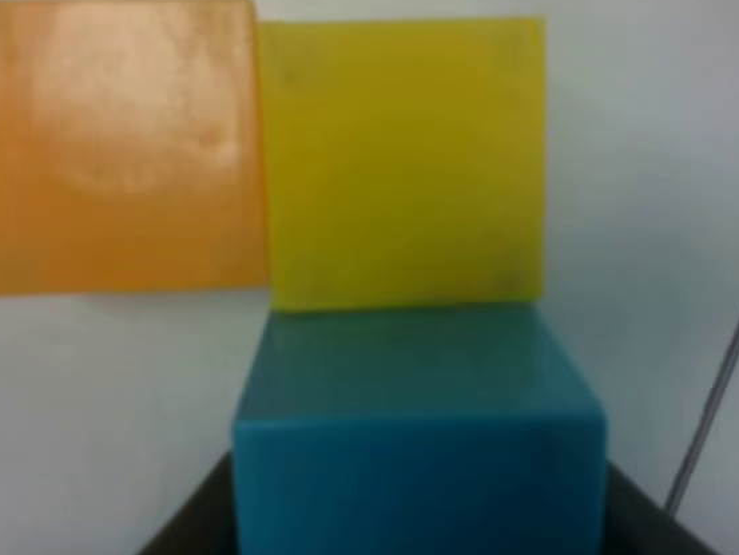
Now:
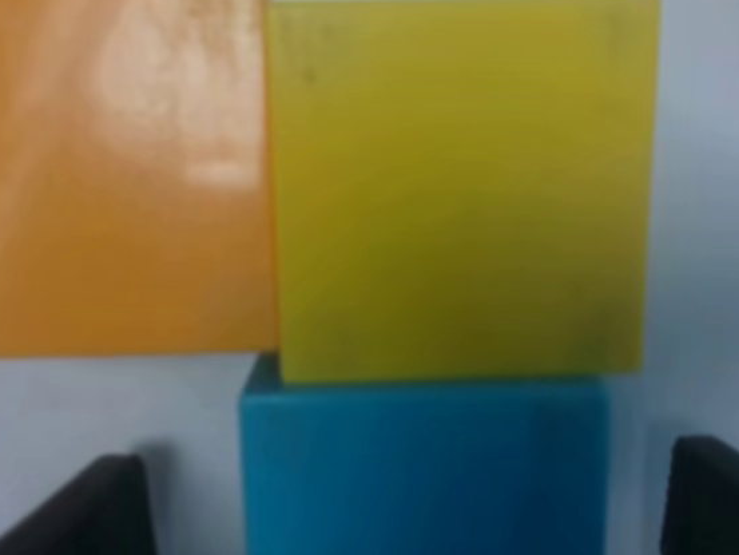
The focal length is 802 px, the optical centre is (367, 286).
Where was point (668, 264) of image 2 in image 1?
[549, 219]
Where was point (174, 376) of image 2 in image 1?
[147, 318]
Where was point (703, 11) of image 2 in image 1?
[571, 13]
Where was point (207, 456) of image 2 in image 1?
[177, 384]
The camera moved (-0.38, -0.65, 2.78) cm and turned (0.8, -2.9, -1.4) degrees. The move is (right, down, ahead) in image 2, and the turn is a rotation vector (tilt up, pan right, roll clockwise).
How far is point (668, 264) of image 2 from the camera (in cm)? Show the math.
Same point in image 1: (549, 219)
Lens distortion: small
With the camera's turn undone = (549, 219) rotated by (-0.8, 2.9, 1.4) degrees = (593, 234)
Disparity in x = 593 - 668 = -75 px
Pixels from centre = 593 - 367 = 226 px
Depth = (focal length * move right - pixels from centre * move ahead) / disparity = (802 * (-0.38) - 226 * 2.78) / (-75) = (-304.76 - 628.28) / (-75) = -933.04 / (-75) = 12.4 cm
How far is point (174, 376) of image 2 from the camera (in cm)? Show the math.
Same point in image 1: (147, 318)
Lens distortion: small
With the camera's turn undone = (147, 318) rotated by (-0.8, 2.9, 1.4) degrees = (189, 324)
Disparity in y = 324 - 376 = -52 px
Pixels from centre = 324 - 286 = 38 px
Depth = (focal length * move down - pixels from centre * move ahead) / disparity = (802 * (-0.65) - 38 * 2.78) / (-52) = (-521.3 - 105.64) / (-52) = -626.94 / (-52) = 12.1 cm
